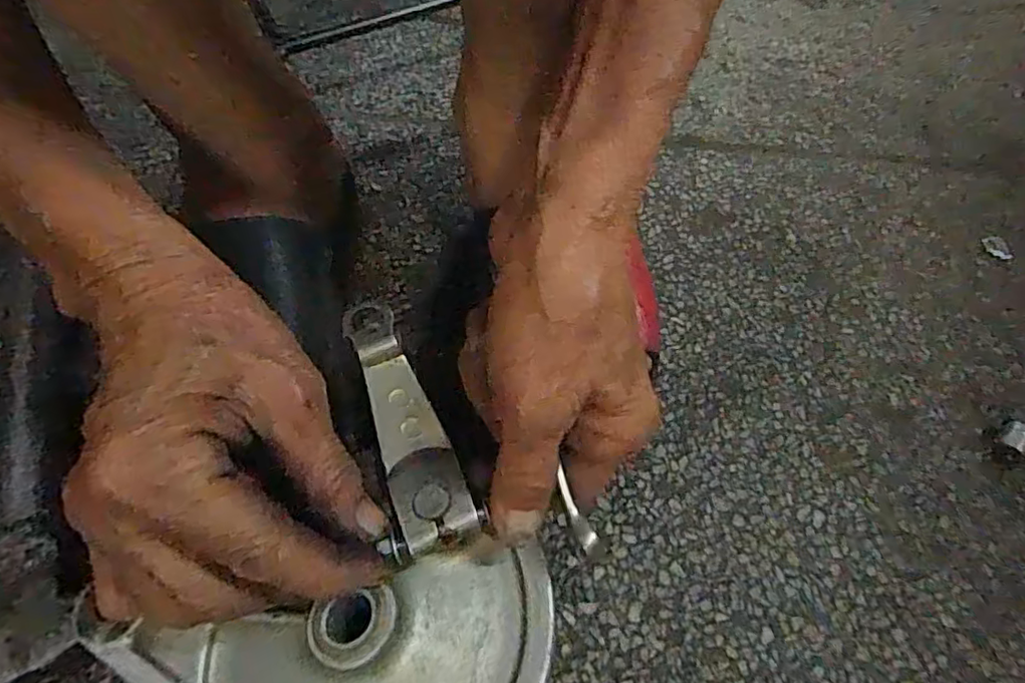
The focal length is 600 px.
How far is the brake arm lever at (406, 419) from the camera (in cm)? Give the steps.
Opposite edges: (346, 314), (453, 547)
Actual span: about 9.8 cm
Span in pixels = sqrt((453 - 346)^2 + (547 - 314)^2) = 256 px
Distance = focal length * actual span / span in pixels = 600 * 9.8 / 256 = 23.0 cm
